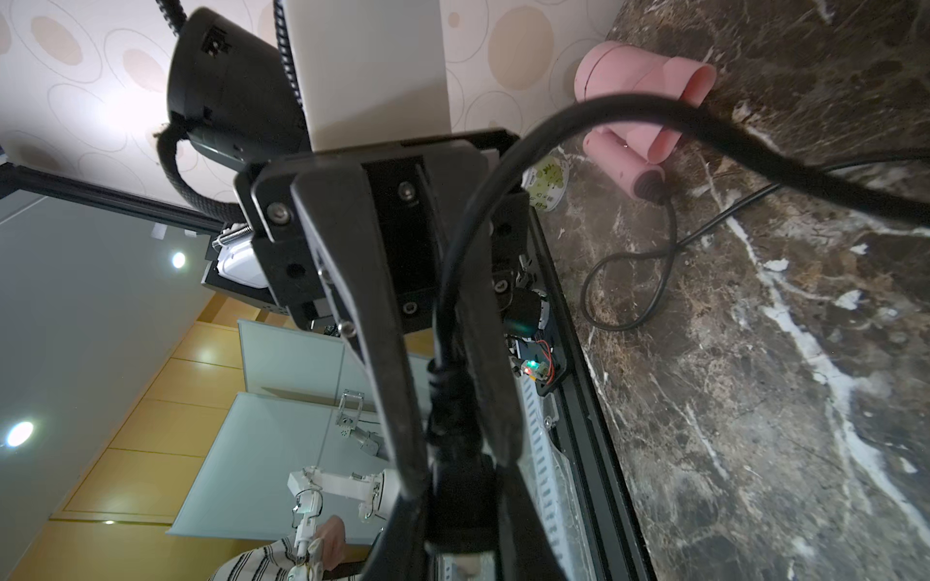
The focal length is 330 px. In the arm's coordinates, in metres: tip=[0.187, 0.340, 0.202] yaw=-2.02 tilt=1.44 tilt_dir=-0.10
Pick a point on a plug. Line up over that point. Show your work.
Plug: at (456, 473)
Where the gripper would land: (874, 524)
Gap right in the image ≈ 0.016 m (measured in the arm's xy plane; from this camera angle, the point appears left of the landing spot)
Gap up in the image ≈ -0.004 m
Image right, in the arm's axes = (cos(yaw), sin(yaw)) = (cos(-2.02), sin(-2.02)) = (-0.434, -0.901)
Image up, in the arm's axes = (-sin(yaw), cos(yaw)) = (0.901, -0.434)
Move = gap right × image right + gap up × image up = 0.016 × (-0.434, -0.901) + (-0.004) × (0.901, -0.434) = (-0.011, -0.013) m
New position = tip + move = (0.187, 0.340) + (-0.011, -0.013) = (0.176, 0.327) m
Distance to move = √((-0.011)² + (-0.013)²) = 0.017 m
Lined up before the move (within 0.02 m)? 0.017 < 0.02, so yes
